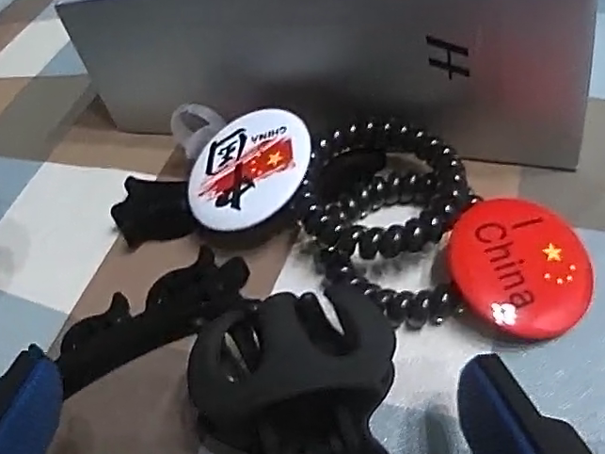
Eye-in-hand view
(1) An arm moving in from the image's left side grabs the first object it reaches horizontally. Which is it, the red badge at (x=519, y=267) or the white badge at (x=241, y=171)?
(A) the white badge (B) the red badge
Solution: (A) the white badge
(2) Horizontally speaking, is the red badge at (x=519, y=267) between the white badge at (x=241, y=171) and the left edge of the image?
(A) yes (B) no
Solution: (B) no
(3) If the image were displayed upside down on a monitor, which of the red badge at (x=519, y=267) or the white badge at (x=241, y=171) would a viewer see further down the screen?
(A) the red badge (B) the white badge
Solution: (B) the white badge
